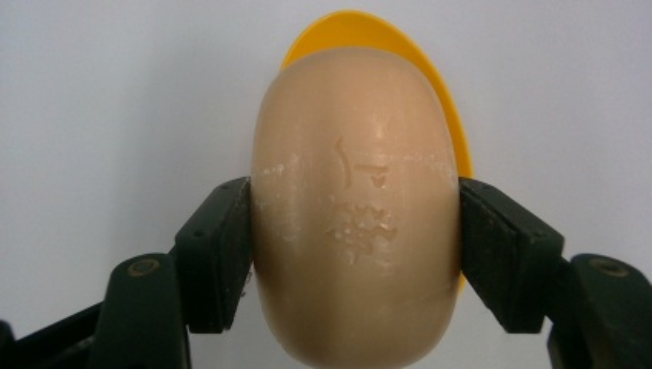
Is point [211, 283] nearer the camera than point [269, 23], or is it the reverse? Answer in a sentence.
Point [211, 283] is closer to the camera.

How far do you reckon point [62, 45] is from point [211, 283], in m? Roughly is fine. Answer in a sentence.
I'd say 0.19 m.

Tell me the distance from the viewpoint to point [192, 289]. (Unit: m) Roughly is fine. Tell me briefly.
Somewhere near 0.07 m.

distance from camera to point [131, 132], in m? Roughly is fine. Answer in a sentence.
It's about 0.18 m away.

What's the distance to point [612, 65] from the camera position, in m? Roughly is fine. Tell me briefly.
About 0.20 m.

